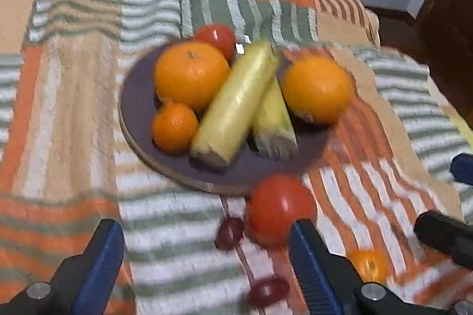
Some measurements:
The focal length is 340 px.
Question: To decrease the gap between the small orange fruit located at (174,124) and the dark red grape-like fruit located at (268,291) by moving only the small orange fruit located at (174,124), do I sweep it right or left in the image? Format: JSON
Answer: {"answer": "right"}

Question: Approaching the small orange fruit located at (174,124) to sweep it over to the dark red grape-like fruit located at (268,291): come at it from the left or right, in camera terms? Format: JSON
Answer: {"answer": "left"}

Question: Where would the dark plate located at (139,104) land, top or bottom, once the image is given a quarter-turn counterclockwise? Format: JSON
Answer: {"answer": "bottom"}

